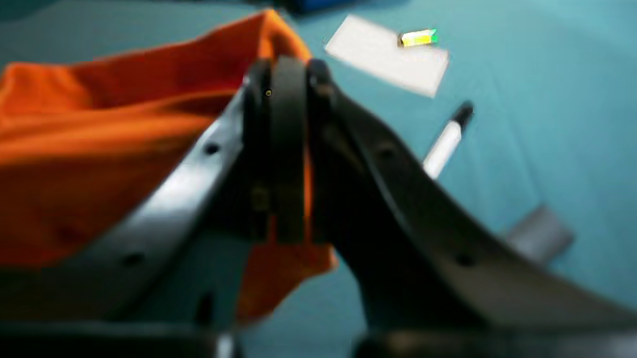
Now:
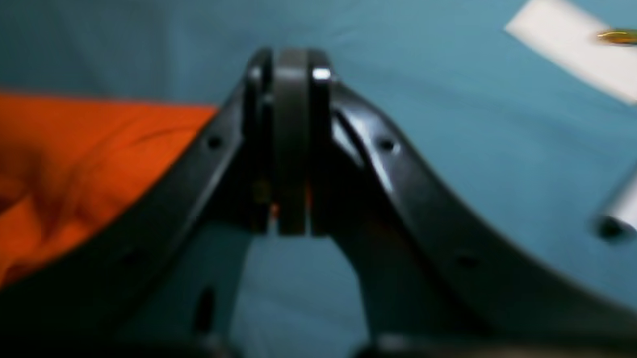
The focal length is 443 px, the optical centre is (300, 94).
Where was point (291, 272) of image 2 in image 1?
hidden
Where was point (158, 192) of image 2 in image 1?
on the gripper
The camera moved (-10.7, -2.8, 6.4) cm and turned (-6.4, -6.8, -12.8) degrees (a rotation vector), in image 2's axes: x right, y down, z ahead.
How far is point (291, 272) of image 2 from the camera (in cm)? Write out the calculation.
In image 1: hidden, so can't triangulate
Estimated depth ≈ 31.1 cm
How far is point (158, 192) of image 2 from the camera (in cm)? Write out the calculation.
In image 1: it moves with the camera, so can't triangulate
Estimated depth ≈ 6.9 cm
